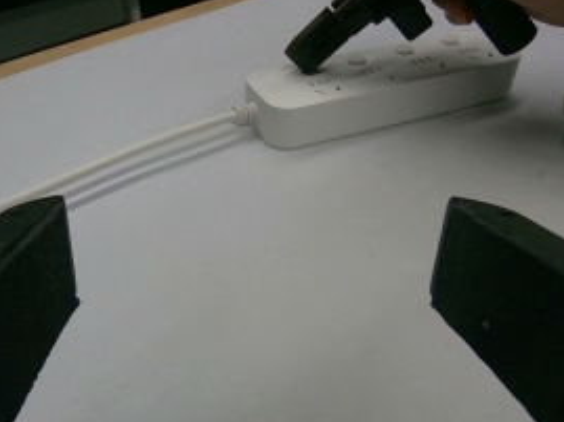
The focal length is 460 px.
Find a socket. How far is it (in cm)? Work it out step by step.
Location: (399, 82)
Opposite edges: (257, 112), (519, 60)
Size in pixels = sqrt((519 - 257)^2 + (112 - 60)^2) = 267 px
Actual size: about 19.6 cm
Distance = focal length * actual size / size in pixels = 460 * 19.6 / 267 = 33.8 cm
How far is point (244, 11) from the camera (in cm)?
56.6
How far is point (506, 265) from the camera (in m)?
0.081
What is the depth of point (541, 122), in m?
0.320
